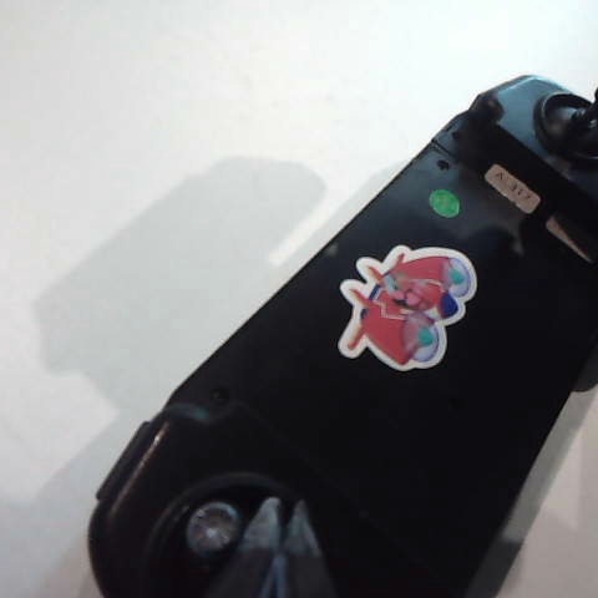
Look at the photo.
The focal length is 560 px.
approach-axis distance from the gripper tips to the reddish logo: 77 mm
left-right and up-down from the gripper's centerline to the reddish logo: right 29 mm, up 3 mm
